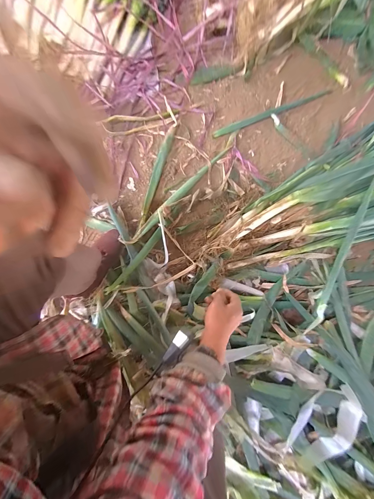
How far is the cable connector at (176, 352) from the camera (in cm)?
37.4
